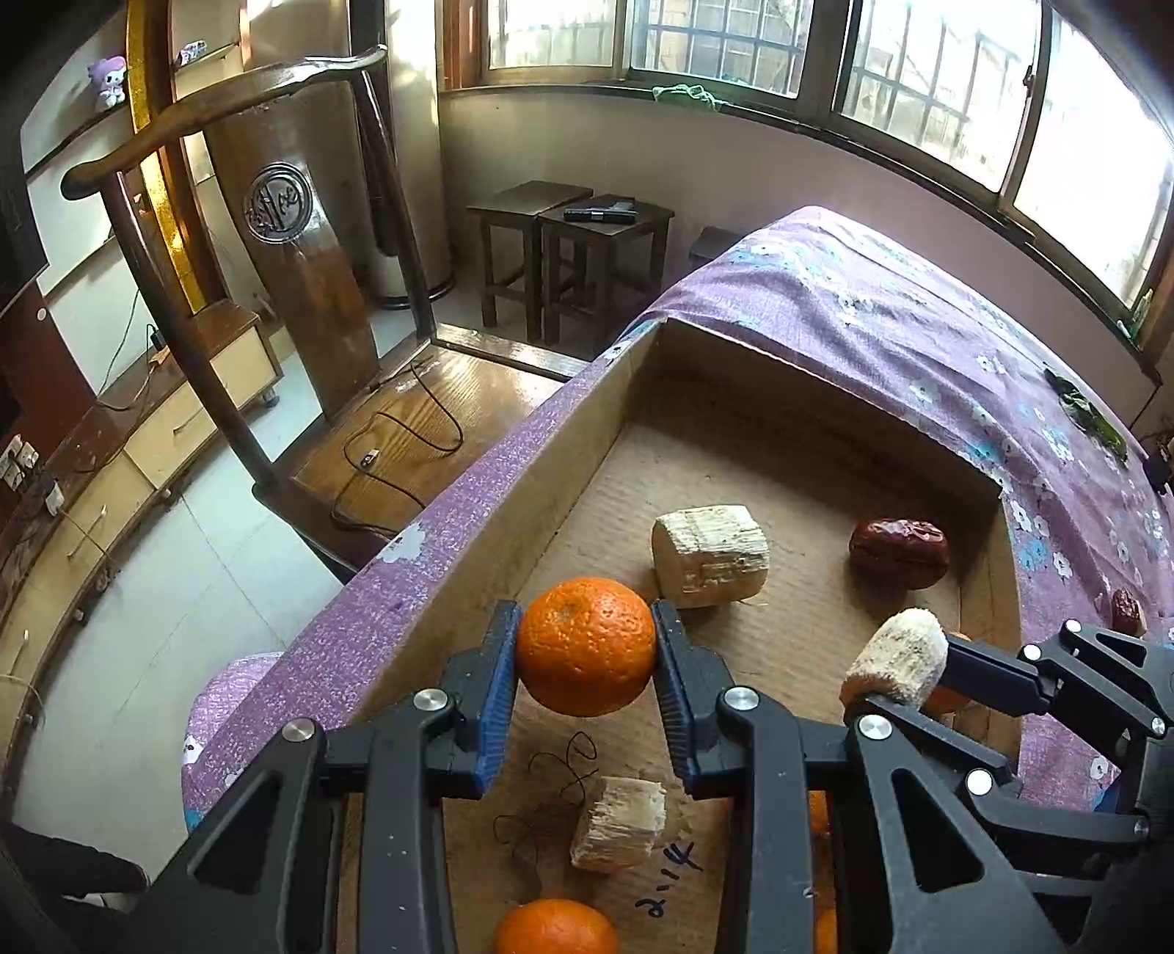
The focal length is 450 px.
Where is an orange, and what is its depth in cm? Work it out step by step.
Position in the image: (585, 646)
Edge pixels: (516, 643), (656, 650)
Size in the image = √((656 - 516)² + (650 - 643)²) = 140 px
Real size ≈ 3.3 cm
Depth = focal length · real size / size in the image = 450 · 3.3 / 140 = 10.6 cm
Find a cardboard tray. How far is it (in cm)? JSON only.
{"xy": [470, 558], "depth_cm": 12.4}
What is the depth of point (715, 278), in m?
0.316
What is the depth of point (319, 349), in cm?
50.4
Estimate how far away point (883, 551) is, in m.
0.155
